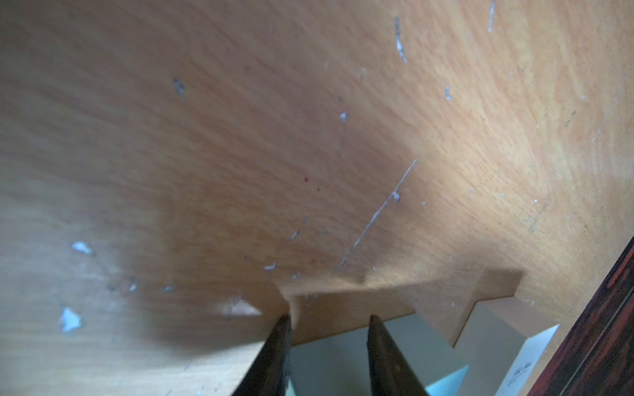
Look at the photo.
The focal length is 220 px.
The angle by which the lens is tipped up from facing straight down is 33°.
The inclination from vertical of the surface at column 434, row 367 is 0°.
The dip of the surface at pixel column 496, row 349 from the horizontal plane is 87°.
